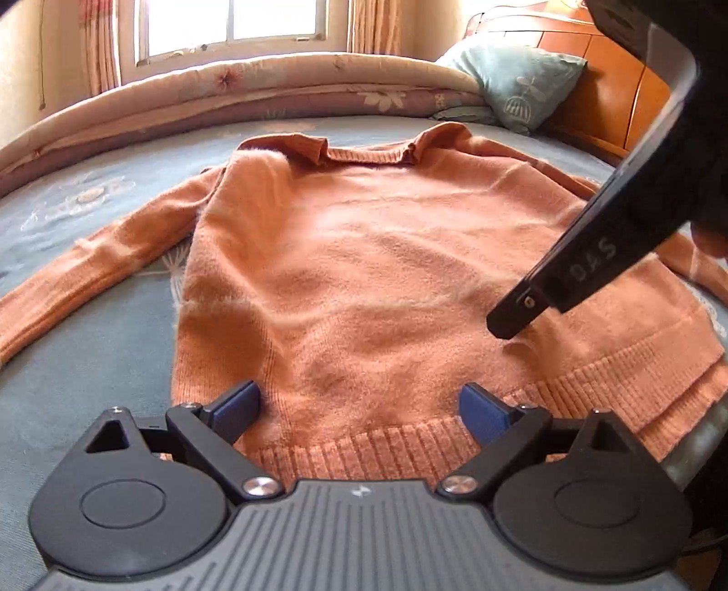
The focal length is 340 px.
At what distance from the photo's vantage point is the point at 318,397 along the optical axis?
0.151 m

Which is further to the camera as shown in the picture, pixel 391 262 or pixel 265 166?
pixel 265 166

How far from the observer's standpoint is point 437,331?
18.8 cm

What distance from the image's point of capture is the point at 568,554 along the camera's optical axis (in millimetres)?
37

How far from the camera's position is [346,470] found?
12.4 cm

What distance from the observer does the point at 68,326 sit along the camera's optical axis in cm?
17.9

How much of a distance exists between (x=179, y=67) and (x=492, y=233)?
2.595 meters

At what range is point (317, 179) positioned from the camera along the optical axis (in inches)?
15.21

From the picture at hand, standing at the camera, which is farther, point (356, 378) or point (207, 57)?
point (207, 57)

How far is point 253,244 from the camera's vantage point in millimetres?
232

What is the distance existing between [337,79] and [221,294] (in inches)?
37.44

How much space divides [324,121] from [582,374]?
867mm

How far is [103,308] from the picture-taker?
0.197 m

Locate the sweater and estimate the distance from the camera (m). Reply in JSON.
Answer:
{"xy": [364, 282], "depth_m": 0.220}

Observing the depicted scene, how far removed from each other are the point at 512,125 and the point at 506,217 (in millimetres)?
846

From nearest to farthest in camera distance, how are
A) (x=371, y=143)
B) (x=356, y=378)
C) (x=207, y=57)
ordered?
(x=356, y=378)
(x=371, y=143)
(x=207, y=57)

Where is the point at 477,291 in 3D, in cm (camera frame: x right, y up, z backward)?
(7.7, 1.0, -21.6)

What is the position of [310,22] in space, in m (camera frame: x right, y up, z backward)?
(-0.375, 2.132, -1.864)
